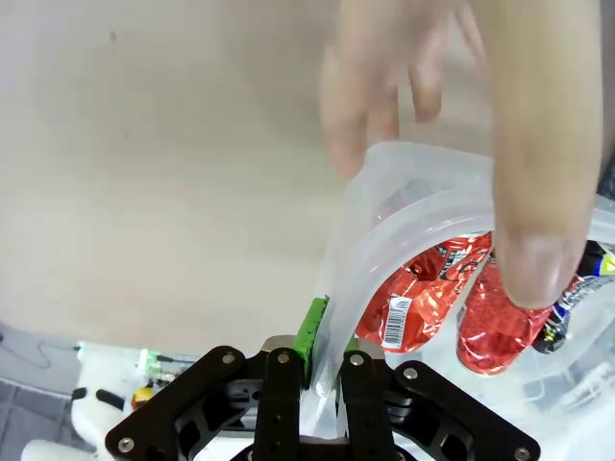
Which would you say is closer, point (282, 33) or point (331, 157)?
point (282, 33)

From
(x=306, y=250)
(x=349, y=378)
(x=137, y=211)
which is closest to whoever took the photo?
(x=349, y=378)

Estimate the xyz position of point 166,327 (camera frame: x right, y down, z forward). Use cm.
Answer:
(-19.2, 12.6, 44.0)

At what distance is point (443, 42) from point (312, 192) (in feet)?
0.60

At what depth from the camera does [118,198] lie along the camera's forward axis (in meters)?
0.31

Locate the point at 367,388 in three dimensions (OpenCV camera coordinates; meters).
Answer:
(0.018, 0.045, 0.095)

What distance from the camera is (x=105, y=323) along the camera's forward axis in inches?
16.86

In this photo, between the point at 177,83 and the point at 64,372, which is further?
the point at 64,372

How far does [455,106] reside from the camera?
0.928ft

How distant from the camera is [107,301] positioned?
399 mm

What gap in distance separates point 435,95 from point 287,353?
0.845ft

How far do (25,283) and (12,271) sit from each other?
0.090 ft

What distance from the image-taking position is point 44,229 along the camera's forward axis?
321mm

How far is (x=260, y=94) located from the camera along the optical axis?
0.27 meters

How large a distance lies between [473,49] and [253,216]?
260 millimetres

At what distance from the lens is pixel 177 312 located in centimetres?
42.0

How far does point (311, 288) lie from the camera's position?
1.342 feet

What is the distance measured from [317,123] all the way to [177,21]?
0.14 meters

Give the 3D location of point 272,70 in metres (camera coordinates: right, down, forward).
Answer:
(-0.028, -0.131, 0.255)

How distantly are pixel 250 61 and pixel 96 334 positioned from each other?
441mm

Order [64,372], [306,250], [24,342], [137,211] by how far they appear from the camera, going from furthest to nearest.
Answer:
[64,372] > [24,342] > [306,250] > [137,211]

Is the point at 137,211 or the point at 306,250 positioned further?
the point at 306,250

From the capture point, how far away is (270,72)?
25.5 cm
